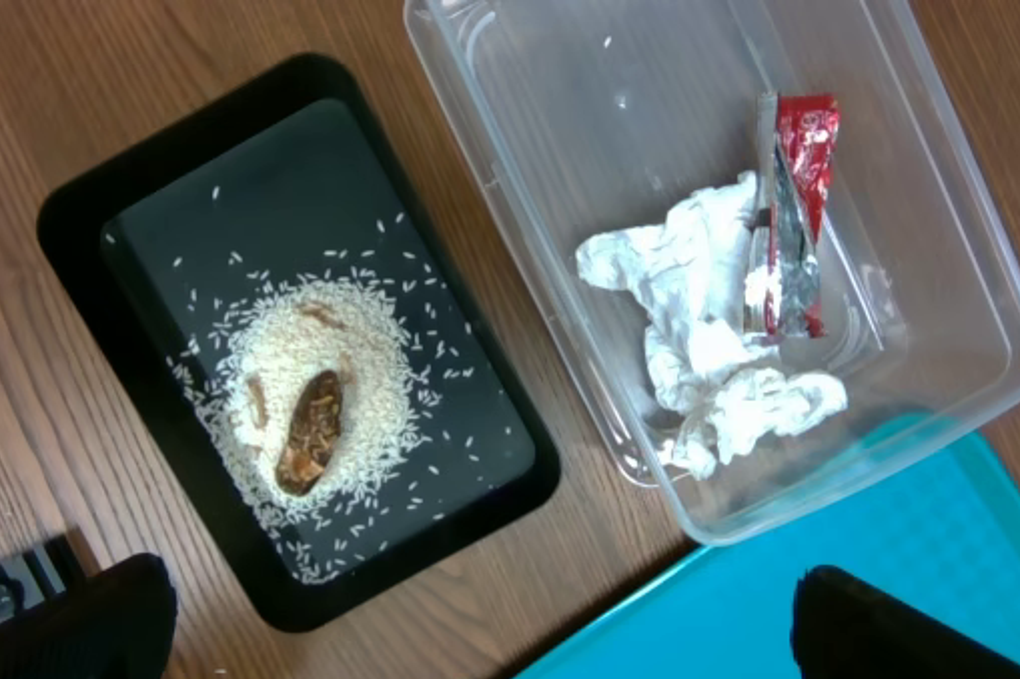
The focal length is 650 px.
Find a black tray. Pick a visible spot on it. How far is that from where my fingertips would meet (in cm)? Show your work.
Where the fingertips would meet: at (480, 592), depth ~ 9.5 cm
Black tray: at (281, 147), depth ~ 36.8 cm
Ahead = object depth - fingertip depth = 36.8 - 9.5 = 27.3 cm
Right of the fingertips ~ -11.6 cm
Down from the fingertips ~ -15.6 cm
Straight-line distance = sqrt(ahead**2 + right**2 + down**2) = sqrt(27.3**2 + (-11.6)**2 + (-15.6)**2) = 33.5 cm
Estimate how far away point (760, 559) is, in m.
0.40
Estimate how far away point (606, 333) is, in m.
0.38
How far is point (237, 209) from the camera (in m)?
0.37
